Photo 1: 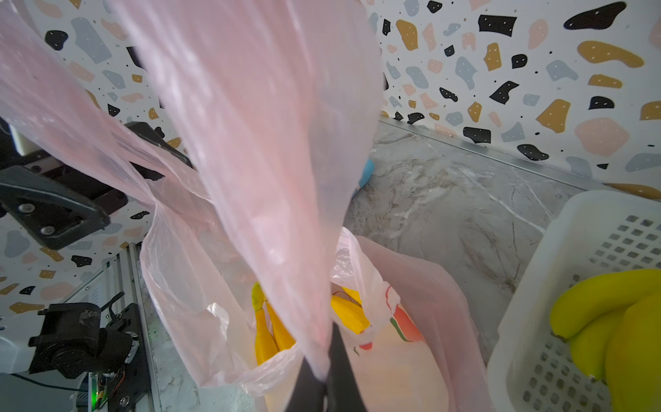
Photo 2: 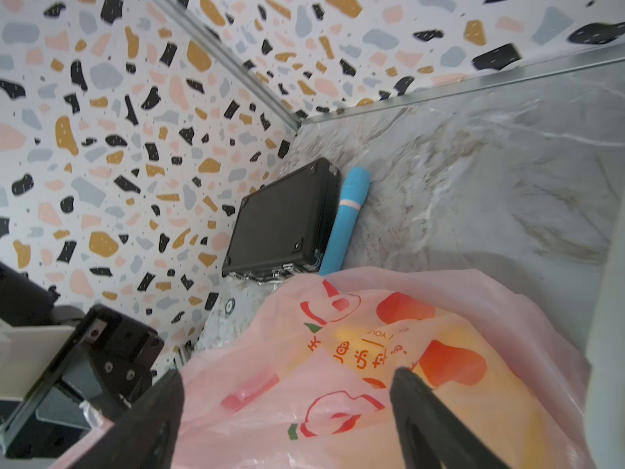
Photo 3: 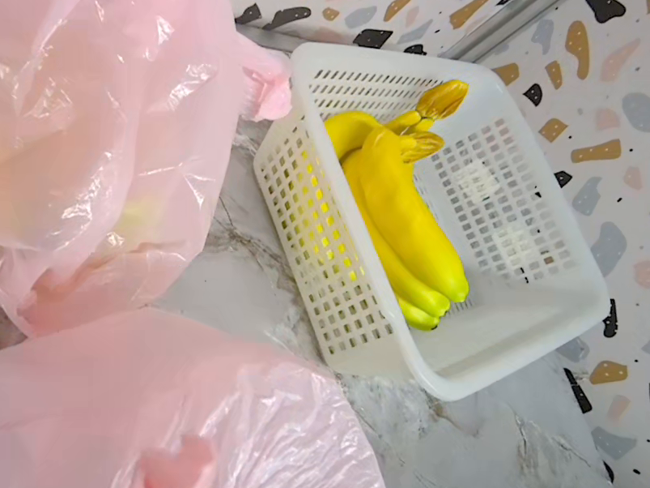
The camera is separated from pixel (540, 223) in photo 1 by 358 mm.
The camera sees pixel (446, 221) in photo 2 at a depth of 363 mm.
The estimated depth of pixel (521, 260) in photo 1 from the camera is 336 mm.
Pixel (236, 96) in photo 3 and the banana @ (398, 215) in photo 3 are 203 mm apart.
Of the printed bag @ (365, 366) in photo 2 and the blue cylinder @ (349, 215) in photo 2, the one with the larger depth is the blue cylinder.
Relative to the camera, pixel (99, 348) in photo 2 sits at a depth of 200 mm.
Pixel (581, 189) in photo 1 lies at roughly 375 mm from the camera.
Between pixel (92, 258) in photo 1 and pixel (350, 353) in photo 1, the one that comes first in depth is pixel (350, 353) in photo 1.
